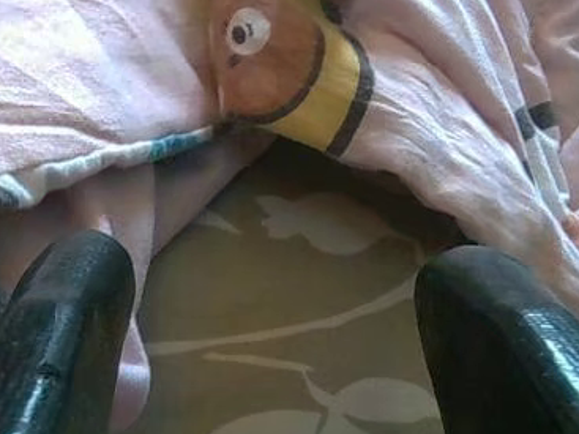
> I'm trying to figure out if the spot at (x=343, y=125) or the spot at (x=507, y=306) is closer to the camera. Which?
the spot at (x=507, y=306)
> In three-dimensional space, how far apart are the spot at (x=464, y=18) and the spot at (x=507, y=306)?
14.0 cm
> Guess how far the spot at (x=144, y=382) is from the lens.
13.5 cm
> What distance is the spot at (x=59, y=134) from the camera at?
12.5 cm
